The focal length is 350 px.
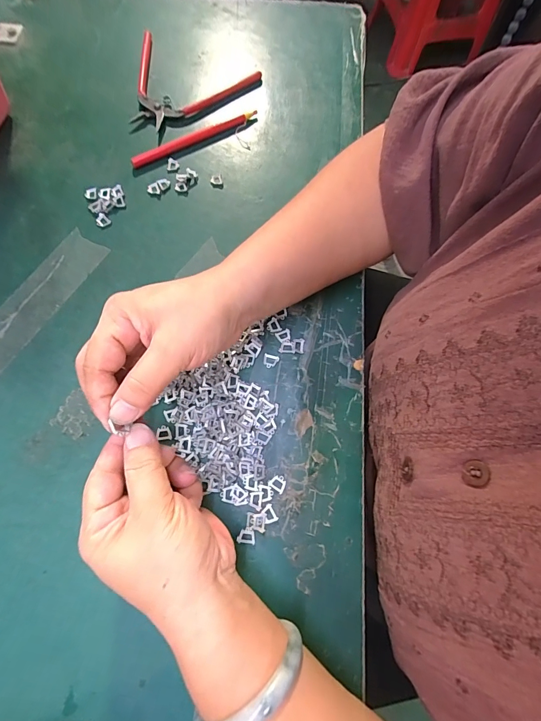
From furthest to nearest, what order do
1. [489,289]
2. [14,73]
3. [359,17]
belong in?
[359,17] > [14,73] > [489,289]

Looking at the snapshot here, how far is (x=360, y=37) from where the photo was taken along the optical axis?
41.4 centimetres

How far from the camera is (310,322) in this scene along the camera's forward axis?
306 millimetres

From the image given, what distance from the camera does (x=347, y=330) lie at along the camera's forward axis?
0.997ft

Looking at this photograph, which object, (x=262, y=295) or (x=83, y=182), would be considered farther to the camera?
(x=83, y=182)

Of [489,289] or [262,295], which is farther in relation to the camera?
[262,295]

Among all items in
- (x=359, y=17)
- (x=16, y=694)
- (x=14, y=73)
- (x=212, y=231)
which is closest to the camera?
(x=16, y=694)

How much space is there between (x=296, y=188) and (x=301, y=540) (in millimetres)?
323

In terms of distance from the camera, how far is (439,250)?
0.811 feet

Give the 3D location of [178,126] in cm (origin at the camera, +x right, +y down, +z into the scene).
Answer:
(-9.7, -24.9, 37.0)

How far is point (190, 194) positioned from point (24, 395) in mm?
234

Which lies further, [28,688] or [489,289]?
[28,688]

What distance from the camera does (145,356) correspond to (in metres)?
0.198

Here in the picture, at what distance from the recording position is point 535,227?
17.4 centimetres

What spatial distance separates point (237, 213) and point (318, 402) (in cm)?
19.9

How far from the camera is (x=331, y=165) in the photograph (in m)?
0.267

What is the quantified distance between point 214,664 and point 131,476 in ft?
0.333

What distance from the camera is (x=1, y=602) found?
0.240 metres

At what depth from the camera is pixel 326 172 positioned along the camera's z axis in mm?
265

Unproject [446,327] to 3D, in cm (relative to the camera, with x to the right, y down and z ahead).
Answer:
(10.2, -1.9, 20.3)

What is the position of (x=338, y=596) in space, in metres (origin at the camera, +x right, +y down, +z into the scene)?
(0.048, 0.164, 0.243)

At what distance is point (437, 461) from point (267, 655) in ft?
0.445

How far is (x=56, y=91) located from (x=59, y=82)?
14 millimetres
